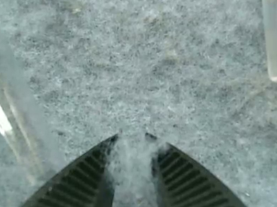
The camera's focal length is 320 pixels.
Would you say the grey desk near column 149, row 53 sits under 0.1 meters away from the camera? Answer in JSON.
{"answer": false}
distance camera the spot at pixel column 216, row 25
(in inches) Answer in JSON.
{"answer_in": 5.4}
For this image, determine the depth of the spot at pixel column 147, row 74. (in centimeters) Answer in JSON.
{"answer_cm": 13.7}
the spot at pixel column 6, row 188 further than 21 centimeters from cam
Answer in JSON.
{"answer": false}
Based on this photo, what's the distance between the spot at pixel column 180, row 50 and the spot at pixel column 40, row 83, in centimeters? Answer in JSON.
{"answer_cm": 6.2}
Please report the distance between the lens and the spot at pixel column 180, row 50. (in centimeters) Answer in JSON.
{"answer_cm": 13.7}
